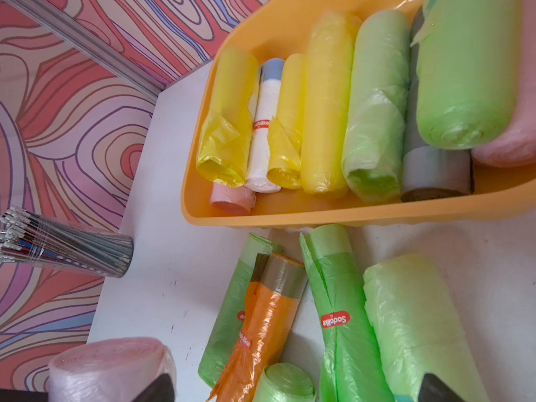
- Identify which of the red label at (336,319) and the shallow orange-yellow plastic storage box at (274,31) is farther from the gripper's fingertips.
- the shallow orange-yellow plastic storage box
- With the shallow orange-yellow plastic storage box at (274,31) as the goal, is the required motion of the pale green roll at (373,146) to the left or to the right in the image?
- left
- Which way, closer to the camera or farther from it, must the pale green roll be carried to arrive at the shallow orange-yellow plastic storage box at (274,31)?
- farther
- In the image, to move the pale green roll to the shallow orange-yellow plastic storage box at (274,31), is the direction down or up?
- up
